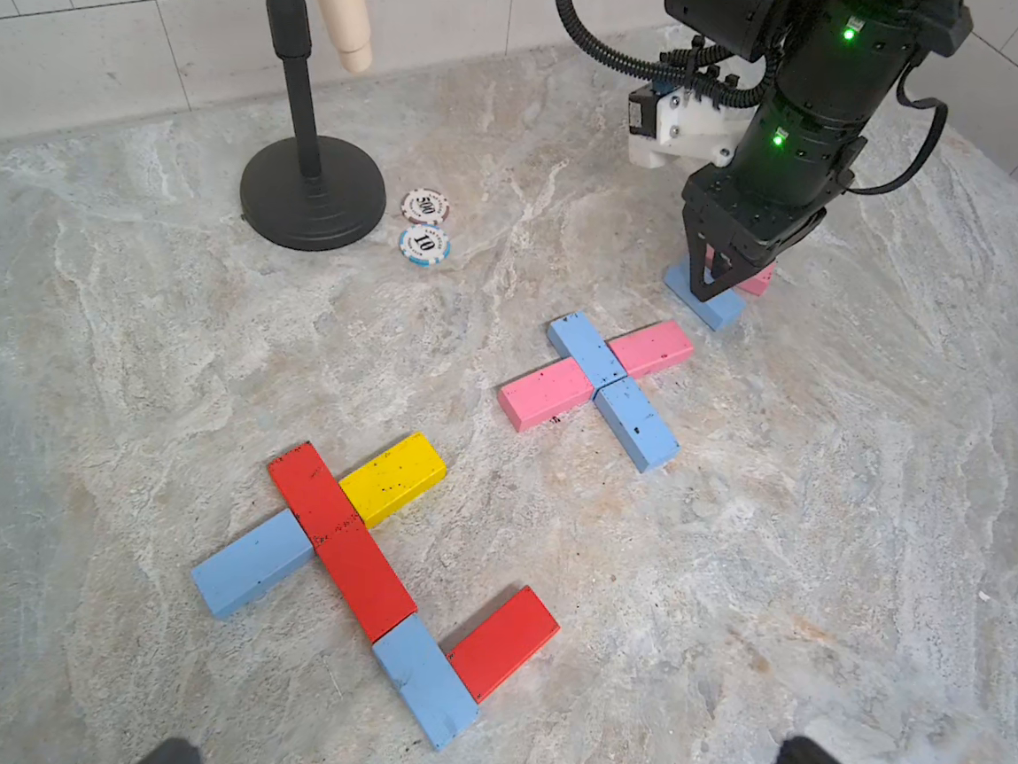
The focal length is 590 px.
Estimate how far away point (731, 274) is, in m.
0.41
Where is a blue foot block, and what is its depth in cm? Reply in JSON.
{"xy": [641, 429], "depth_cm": 40.4}
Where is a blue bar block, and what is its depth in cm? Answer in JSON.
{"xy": [576, 337], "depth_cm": 43.3}
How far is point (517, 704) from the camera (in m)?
0.32
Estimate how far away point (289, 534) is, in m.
0.34
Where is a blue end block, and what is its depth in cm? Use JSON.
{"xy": [416, 666], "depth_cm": 31.4}
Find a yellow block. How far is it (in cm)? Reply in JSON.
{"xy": [404, 470], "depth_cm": 36.8}
